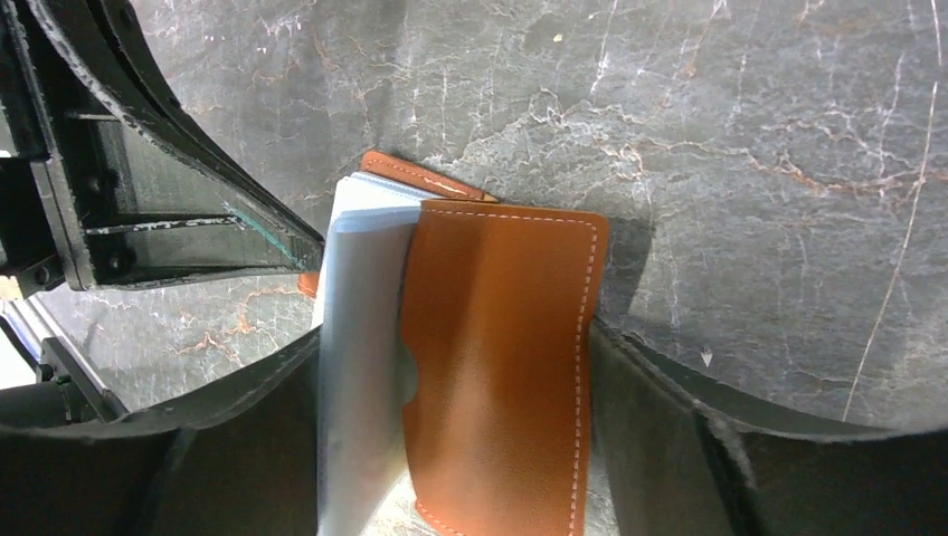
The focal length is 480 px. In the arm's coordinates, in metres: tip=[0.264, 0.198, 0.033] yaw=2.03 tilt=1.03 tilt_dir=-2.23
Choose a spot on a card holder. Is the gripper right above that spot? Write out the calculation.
Card holder: at (504, 261)
Spot straight below the gripper: (466, 323)
Error right in the picture ≈ 0.012 m
Error up in the picture ≈ 0.018 m
Picture right, in the arm's axes = (cos(yaw), sin(yaw)) = (cos(2.03), sin(2.03)) = (-0.443, 0.896)
Picture up, in the arm's axes = (-sin(yaw), cos(yaw)) = (-0.896, -0.443)
Move = error right × picture right + error up × picture up = 0.012 × (-0.443, 0.896) + 0.018 × (-0.896, -0.443) = (-0.021, 0.003) m
Goal = tip + move = (0.264, 0.198) + (-0.021, 0.003) = (0.243, 0.201) m
Length of the move = √((-0.021)² + 0.003²) = 0.021 m
Lined up (within 0.02 m)? 0.021 ≥ 0.02, so no
